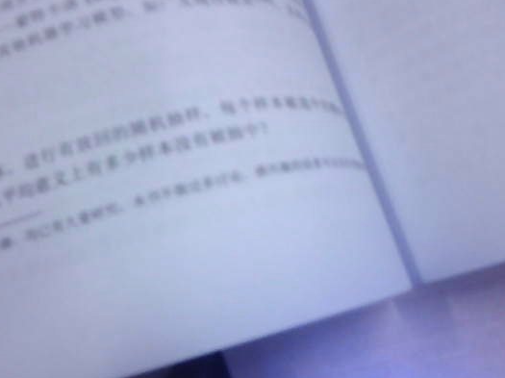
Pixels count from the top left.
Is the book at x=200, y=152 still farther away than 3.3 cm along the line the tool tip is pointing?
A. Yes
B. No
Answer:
B. No
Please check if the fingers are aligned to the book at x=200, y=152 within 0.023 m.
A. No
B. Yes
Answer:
A. No
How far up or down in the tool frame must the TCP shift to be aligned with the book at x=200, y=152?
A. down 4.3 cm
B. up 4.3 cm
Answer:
B. up 4.3 cm
